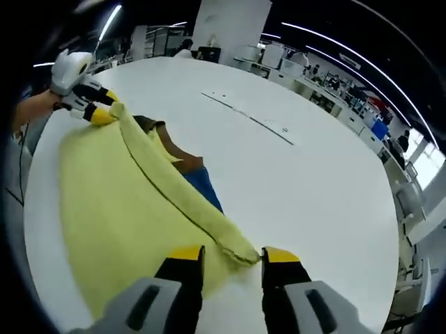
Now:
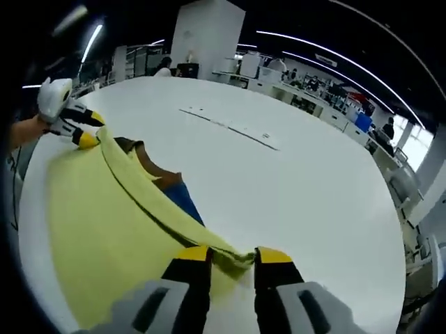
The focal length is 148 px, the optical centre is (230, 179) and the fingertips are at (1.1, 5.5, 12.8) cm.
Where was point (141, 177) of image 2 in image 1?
[160, 159]
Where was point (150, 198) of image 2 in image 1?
[168, 181]
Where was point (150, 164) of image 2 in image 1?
[171, 145]
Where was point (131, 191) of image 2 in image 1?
[148, 172]
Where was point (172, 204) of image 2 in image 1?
[192, 188]
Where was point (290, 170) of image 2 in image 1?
[305, 167]
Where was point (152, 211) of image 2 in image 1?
[170, 195]
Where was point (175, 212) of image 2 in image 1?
[195, 197]
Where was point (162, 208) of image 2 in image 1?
[180, 192]
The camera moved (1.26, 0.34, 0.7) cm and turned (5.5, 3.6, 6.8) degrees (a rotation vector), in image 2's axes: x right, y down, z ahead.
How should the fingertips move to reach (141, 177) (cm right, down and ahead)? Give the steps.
In image 1: (160, 159)
Lens distortion: too large to triangulate
Estimated depth ≈ 15.4 cm
Right of the camera ≈ -10.6 cm
Down from the camera ≈ -0.2 cm
From the fingertips = (right, down, depth) - fingertips = (-10.6, -0.2, 15.4) - (1.1, 5.5, 12.8) = (-11.7, -5.7, 2.6) cm
Between the fingers? no
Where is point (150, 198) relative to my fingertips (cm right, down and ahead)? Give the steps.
In image 1: (168, 181)
Lens distortion: too large to triangulate
Estimated depth ≈ 14.2 cm
Right of the camera ≈ -8.7 cm
Down from the camera ≈ 2.1 cm
From the fingertips = (right, down, depth) - fingertips = (-8.7, 2.1, 14.2) - (1.1, 5.5, 12.8) = (-9.8, -3.4, 1.4) cm
Between the fingers? no
